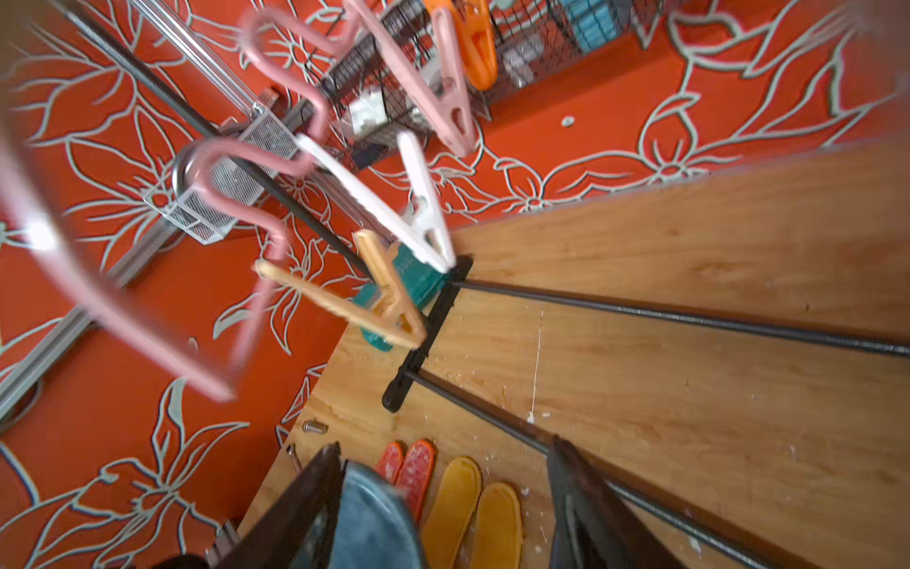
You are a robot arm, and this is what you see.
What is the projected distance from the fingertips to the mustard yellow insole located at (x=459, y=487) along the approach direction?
Only counting the approach direction, the mustard yellow insole located at (x=459, y=487) is forward of the fingertip plane by 195 millimeters.
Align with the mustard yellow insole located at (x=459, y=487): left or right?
From the hand's current position, the mustard yellow insole located at (x=459, y=487) is to the right.
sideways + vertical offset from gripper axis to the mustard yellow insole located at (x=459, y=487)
To center the mustard yellow insole located at (x=459, y=487) on the tool axis, the gripper moves 17 millimeters to the right and 325 millimeters down.
